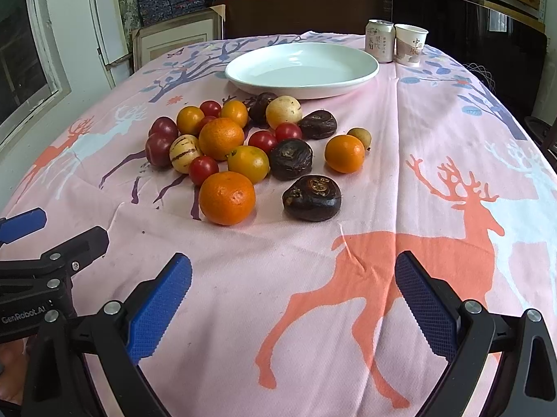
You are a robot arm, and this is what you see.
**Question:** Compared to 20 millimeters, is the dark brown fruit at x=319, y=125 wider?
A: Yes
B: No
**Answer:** A

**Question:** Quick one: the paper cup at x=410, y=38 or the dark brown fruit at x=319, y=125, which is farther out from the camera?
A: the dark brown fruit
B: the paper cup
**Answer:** B

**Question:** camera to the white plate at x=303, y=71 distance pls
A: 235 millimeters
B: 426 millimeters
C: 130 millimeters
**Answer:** B

